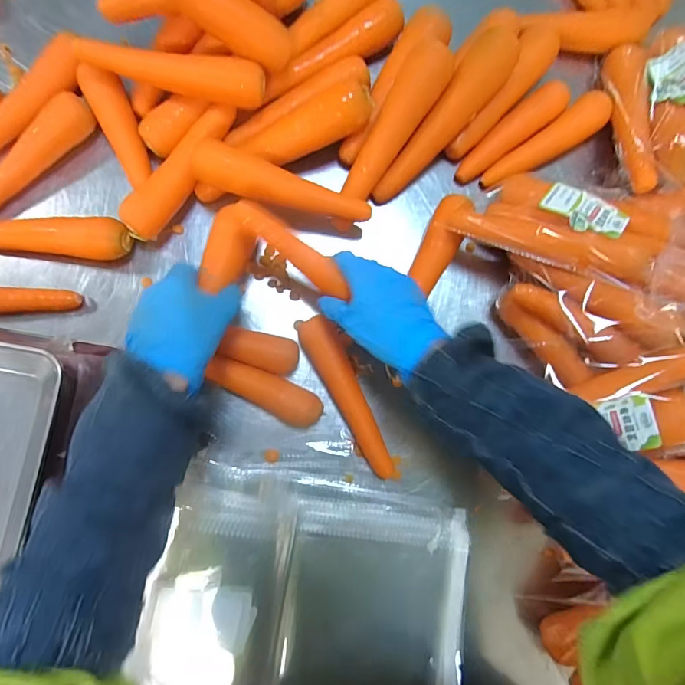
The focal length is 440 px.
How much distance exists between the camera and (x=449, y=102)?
0.456 meters

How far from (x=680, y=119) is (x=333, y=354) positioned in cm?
43.8

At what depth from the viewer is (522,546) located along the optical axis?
1.807 feet

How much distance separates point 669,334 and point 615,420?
92mm

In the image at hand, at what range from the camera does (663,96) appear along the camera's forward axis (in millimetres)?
471

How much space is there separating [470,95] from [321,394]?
355 mm

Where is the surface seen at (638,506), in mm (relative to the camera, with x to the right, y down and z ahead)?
(196, 109, 288)

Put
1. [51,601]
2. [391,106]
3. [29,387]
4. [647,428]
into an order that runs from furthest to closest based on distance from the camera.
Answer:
[391,106] → [647,428] → [29,387] → [51,601]

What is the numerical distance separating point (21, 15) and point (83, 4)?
0.069 metres

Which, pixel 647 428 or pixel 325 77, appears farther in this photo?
pixel 325 77

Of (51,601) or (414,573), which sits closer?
(51,601)

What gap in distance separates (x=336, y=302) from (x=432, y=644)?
0.379 m

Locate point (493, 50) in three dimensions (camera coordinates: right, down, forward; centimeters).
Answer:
(15.4, -30.0, 44.7)

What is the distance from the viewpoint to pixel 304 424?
454 millimetres

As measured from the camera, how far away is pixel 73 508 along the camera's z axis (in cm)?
27.9

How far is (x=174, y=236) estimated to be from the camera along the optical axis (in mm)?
485

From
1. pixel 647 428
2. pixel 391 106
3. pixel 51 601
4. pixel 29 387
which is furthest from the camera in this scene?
pixel 391 106

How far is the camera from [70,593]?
0.859 feet

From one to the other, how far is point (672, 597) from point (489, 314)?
12.22 inches

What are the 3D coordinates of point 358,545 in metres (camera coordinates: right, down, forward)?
(0.018, 0.219, 0.469)

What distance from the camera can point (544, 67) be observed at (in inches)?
19.44

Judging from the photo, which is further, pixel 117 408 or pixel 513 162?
pixel 513 162

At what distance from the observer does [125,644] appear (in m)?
0.293
